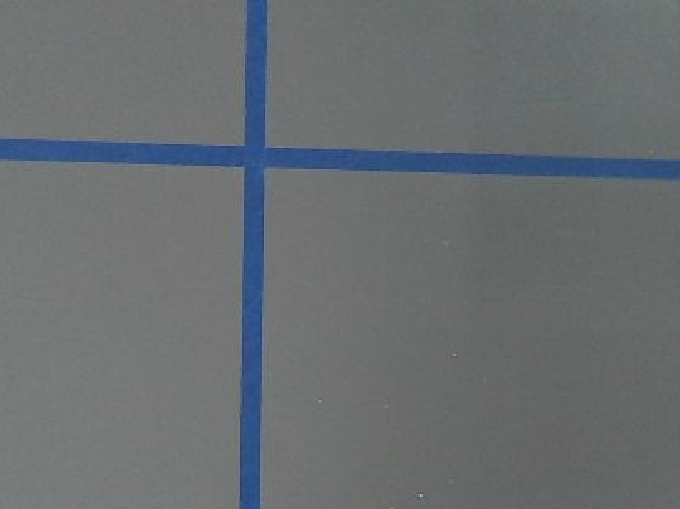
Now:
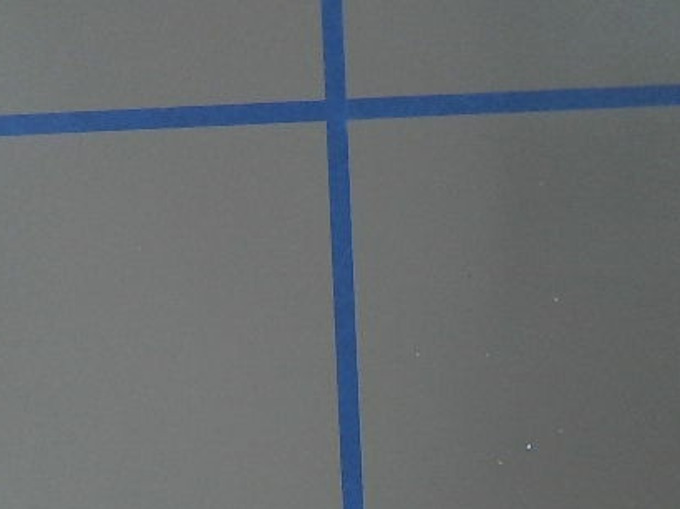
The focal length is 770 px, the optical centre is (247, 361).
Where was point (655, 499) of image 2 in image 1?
out of view
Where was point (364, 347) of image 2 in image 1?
[269, 391]
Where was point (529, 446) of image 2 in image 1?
[422, 495]
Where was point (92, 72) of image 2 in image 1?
[12, 99]
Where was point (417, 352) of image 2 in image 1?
[320, 398]
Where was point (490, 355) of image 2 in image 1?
[389, 405]
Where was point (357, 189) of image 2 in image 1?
[270, 236]
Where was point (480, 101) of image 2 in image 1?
[393, 160]
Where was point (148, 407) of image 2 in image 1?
[50, 439]
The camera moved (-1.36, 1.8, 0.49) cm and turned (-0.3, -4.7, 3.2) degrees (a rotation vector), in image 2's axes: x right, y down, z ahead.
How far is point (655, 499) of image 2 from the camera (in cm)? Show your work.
Match in image 1: out of view, so can't triangulate
Depth by eye ≈ 36.9 cm
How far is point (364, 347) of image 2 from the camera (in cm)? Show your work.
Match in image 1: (269, 391)
Lens distortion: small
Corrected for the turn = (269, 391) rotated by (0.3, 4.7, -3.2) degrees = (334, 384)
Shift in y = 384 - 347 = 37 px
Pixels from centre = 384 - 361 = 23 px
Depth = (focal length · move down - pixels from centre · move ahead) / shift = (770 · 1.8 - 23 · 0.49) / 37 = (1386 - 11.27) / 37 = 1374.73 / 37 = 37.2 cm
